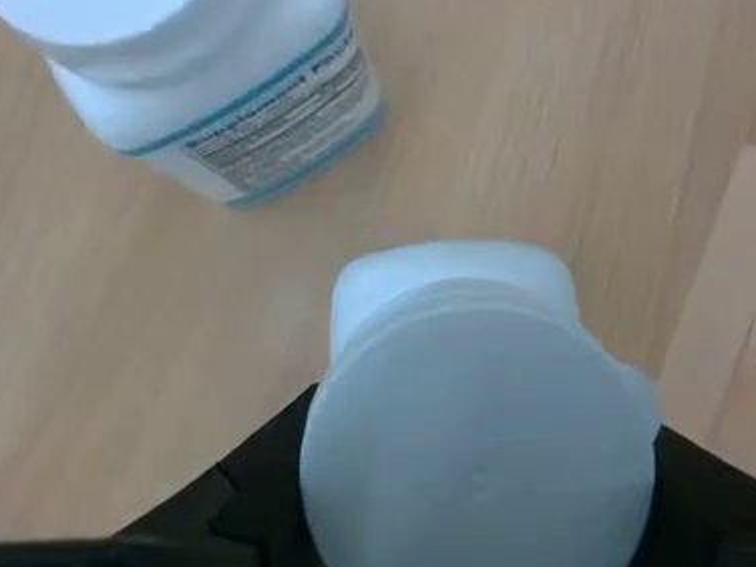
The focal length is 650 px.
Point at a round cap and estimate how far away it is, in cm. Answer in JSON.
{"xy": [477, 453], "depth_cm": 7.1}
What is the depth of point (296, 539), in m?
0.075
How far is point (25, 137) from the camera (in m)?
0.321
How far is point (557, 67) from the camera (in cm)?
29.3
